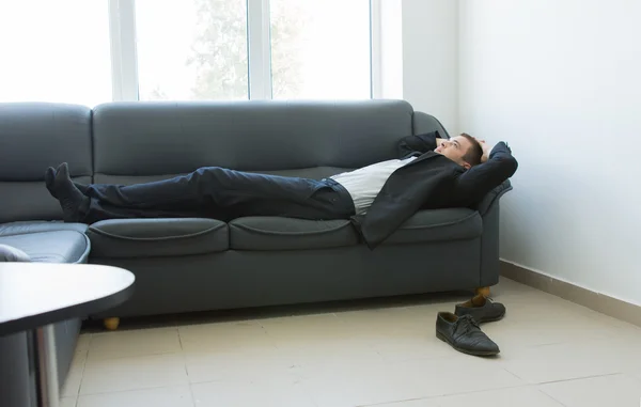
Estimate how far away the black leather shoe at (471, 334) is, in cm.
184.9
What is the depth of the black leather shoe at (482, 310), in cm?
213.5
